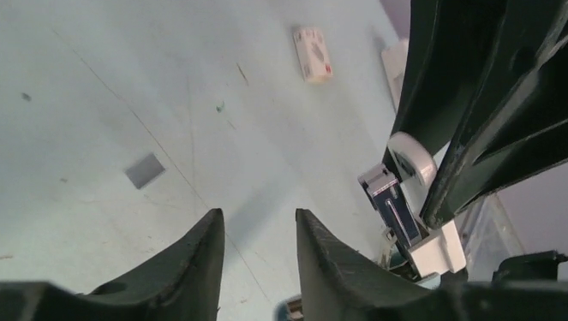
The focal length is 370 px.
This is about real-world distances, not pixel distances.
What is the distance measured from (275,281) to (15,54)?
0.25 m

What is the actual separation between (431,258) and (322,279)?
144 mm

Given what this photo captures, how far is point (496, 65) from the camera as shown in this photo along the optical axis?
143 mm

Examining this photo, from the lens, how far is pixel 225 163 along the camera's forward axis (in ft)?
1.00

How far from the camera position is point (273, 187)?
13.13 inches

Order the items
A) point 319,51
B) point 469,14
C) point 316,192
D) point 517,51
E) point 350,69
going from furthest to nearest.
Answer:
point 350,69, point 319,51, point 316,192, point 469,14, point 517,51

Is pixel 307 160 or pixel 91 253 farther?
pixel 307 160

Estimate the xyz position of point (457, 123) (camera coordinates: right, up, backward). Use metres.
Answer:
(0.085, 0.018, -0.188)

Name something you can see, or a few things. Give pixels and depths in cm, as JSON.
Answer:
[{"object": "box", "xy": [313, 54], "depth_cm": 39.2}, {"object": "stapler", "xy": [440, 248], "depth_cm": 20.4}]

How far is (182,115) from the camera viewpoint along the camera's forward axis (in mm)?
289

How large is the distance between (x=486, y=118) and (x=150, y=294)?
0.456 feet

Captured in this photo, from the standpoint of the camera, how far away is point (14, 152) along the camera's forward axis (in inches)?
8.13

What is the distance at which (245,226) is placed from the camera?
11.90 inches

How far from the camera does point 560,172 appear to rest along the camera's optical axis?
58.8 centimetres

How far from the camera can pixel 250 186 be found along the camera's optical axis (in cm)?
31.6

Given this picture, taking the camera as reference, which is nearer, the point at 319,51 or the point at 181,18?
the point at 181,18

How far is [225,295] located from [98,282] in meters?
0.09

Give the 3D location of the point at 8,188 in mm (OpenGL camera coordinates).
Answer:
(-158, -16, -201)
